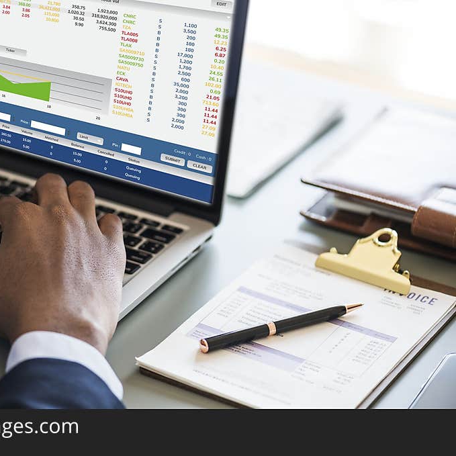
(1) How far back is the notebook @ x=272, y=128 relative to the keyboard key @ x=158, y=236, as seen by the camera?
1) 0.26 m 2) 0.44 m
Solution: 1
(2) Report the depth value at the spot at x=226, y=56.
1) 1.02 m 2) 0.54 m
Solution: 1
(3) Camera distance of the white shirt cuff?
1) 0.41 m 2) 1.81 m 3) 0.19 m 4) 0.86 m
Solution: 4
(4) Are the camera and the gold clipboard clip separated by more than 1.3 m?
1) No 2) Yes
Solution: 1
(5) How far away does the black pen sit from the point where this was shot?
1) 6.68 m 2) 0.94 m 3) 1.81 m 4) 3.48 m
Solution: 2
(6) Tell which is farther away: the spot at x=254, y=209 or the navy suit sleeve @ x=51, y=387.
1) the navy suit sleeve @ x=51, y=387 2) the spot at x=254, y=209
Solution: 2
